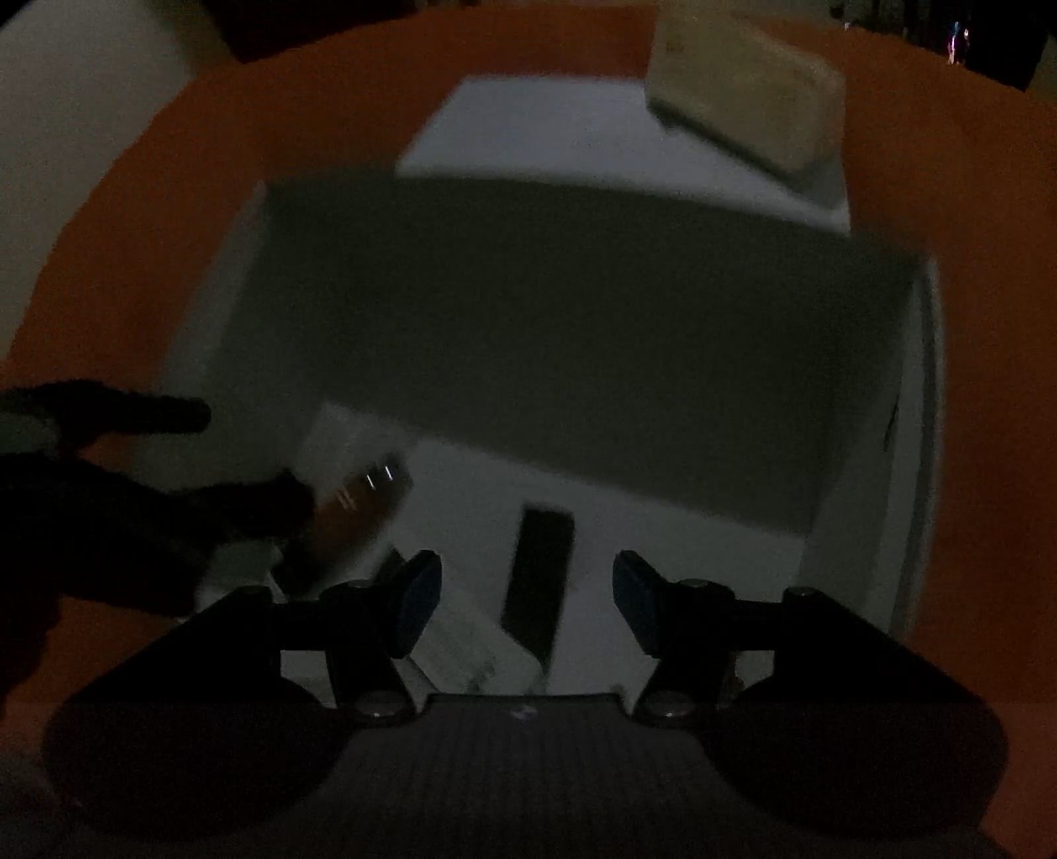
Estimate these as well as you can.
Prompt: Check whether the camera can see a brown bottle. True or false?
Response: true

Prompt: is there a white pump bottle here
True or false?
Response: false

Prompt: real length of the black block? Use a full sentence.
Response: The span of the black block along its longest direction is 3.2 inches.

